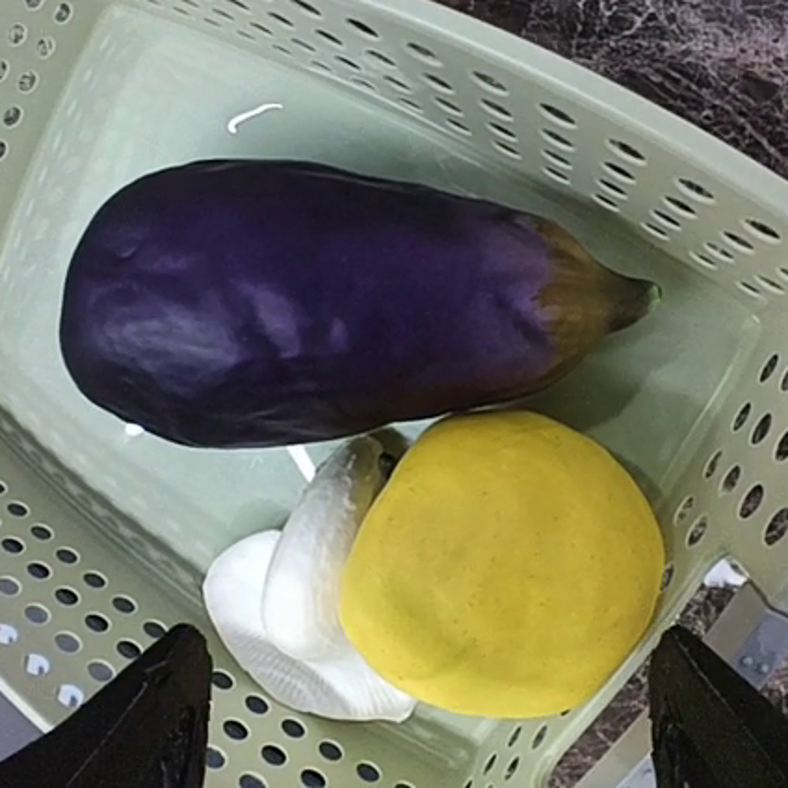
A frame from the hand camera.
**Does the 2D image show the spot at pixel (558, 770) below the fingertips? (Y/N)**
Y.

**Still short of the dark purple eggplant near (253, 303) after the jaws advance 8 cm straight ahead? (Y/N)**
N.

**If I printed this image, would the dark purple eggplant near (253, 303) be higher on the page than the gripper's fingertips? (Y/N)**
Y.

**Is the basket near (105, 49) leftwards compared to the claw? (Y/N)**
Y.

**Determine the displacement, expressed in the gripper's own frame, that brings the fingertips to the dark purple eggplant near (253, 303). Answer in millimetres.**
It's 37 mm left, 40 mm up and 56 mm forward.

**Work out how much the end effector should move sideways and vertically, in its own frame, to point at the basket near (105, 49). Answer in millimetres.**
The alignment correction needed for the basket near (105, 49) in the gripper's frame is 125 mm left and 101 mm up.

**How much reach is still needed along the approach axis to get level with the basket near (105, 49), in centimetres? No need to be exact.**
17 cm in the pointing direction.

